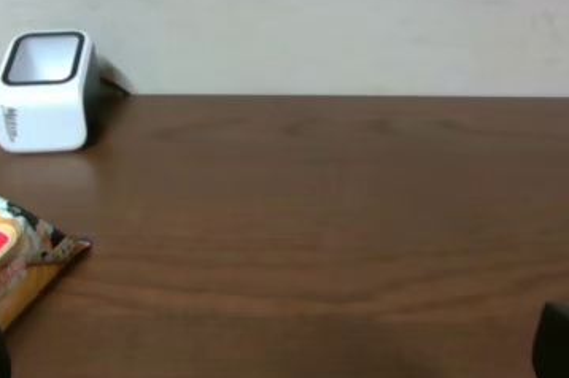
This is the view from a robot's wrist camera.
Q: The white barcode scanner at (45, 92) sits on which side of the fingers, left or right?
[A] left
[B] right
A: [A]
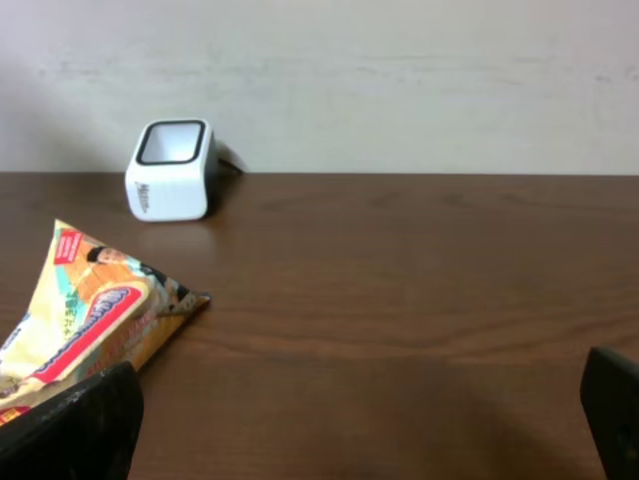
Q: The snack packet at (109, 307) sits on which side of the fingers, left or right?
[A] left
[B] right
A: [A]
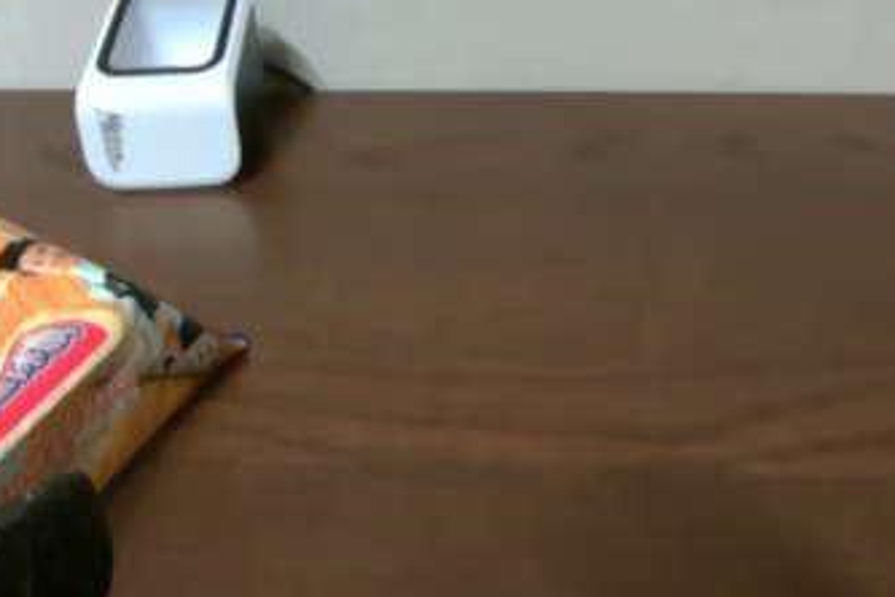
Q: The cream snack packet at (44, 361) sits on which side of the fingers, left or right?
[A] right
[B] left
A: [B]
